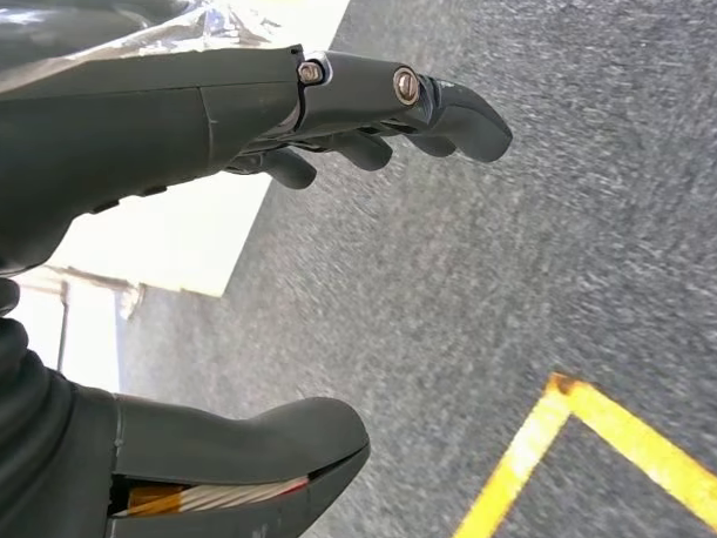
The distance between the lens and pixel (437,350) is twenty-nine inches.
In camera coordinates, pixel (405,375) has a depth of thirty inches.
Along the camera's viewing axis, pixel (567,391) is twenty-two inches out.
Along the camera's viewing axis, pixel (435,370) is twenty-nine inches out.
